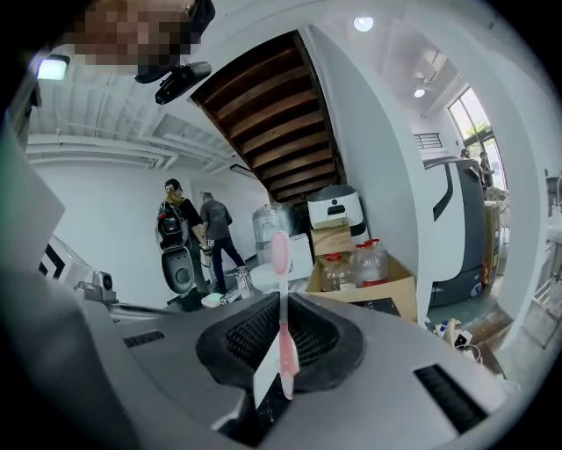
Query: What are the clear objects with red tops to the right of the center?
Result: They are clear plastic bottles or jugs.
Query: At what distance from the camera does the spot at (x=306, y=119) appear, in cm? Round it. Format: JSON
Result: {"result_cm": 137}
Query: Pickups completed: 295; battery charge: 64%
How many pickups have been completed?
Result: 295 pickups
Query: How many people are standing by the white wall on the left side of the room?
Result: There are two people there.
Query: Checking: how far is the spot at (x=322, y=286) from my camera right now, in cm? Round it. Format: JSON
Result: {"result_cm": 93}
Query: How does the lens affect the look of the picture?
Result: It gives a wide fisheye view, with curved lines and dark corners.
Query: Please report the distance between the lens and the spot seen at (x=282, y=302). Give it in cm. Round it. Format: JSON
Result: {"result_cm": 10}
